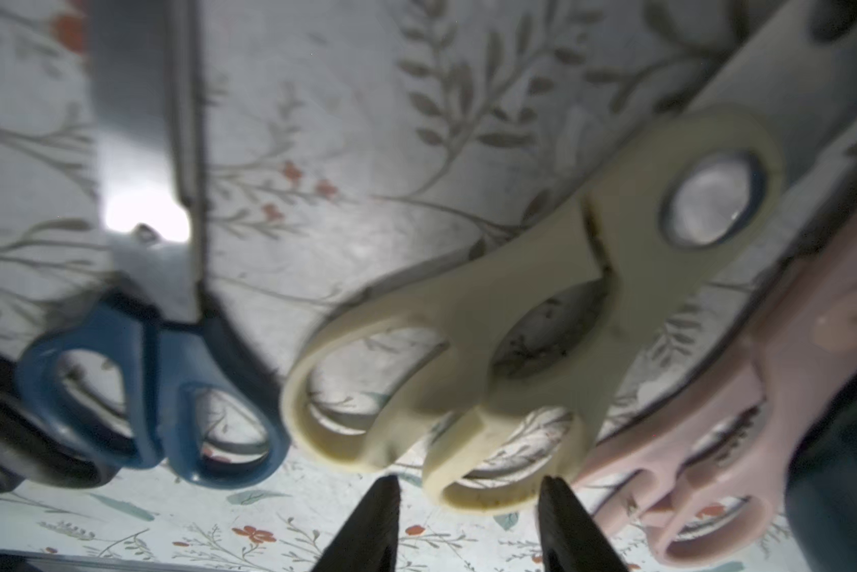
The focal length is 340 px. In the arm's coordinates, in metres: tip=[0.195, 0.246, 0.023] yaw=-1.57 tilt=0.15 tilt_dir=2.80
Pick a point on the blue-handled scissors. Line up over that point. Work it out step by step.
Blue-handled scissors: at (174, 349)
Going straight down, the gripper lands at: (477, 466)
Error right in the picture ≈ -0.074 m
Error up in the picture ≈ 0.039 m
Picture right, in the arm's axes = (cos(yaw), sin(yaw)) = (cos(-1.57), sin(-1.57)) = (0.001, -1.000)
Picture up, in the arm's axes = (-sin(yaw), cos(yaw)) = (1.000, 0.001)
Move = error right × picture right + error up × picture up = -0.074 × (0.001, -1.000) + 0.039 × (1.000, 0.001) = (0.039, 0.074) m
Target = tip + move = (0.195, 0.246) + (0.039, 0.074) = (0.234, 0.320) m
Distance to move = √(0.039² + 0.074²) = 0.084 m
Lined up before the move (within 0.02 m)? 0.084 ≥ 0.02, so no
